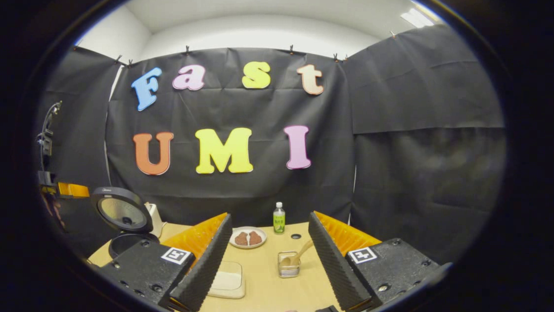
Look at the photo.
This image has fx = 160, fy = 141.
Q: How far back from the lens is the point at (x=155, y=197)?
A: 30.2 in
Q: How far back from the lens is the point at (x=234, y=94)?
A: 37.2 in
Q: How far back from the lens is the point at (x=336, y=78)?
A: 43.7 in
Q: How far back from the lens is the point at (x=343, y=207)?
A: 42.5 in
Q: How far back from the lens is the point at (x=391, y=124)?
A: 30.5 in
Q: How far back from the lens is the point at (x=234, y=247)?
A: 24.6 in
